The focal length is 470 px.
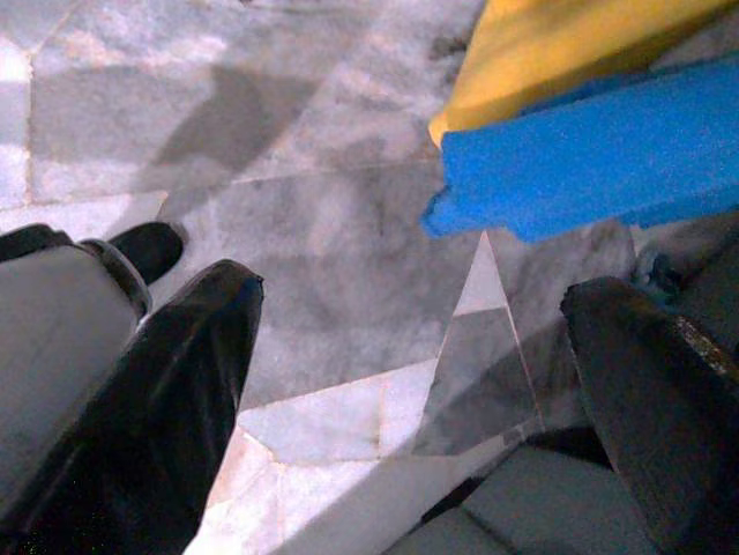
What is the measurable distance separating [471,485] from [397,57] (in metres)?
0.680

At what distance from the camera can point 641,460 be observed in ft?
0.252

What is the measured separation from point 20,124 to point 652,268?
38.84 inches

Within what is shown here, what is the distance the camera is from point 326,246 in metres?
0.649

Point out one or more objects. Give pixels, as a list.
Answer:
- blue hem (577, 175)

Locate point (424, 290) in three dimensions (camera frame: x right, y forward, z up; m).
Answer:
(0.084, 0.714, -0.030)

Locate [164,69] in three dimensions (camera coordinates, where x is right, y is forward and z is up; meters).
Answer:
(-0.245, 0.559, 0.241)

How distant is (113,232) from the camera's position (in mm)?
558

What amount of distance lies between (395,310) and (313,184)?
21.9 centimetres

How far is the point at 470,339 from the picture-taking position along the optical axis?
760mm

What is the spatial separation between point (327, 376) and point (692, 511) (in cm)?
62.5

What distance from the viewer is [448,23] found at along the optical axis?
2.250 feet

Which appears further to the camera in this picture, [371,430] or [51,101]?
[371,430]

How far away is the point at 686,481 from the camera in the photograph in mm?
66

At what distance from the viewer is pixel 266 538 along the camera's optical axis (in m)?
0.676

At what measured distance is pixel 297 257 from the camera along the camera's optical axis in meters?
0.636

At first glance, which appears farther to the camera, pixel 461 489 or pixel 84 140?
pixel 461 489
